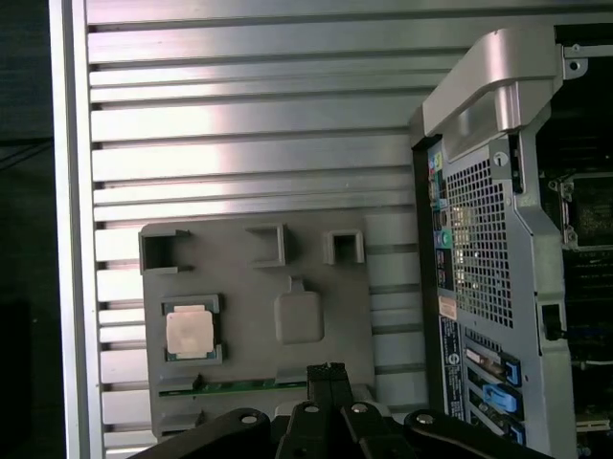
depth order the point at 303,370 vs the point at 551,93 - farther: the point at 303,370
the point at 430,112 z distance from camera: 31 cm
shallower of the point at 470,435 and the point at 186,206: the point at 470,435
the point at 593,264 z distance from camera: 36 cm
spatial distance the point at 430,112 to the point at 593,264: 22 cm
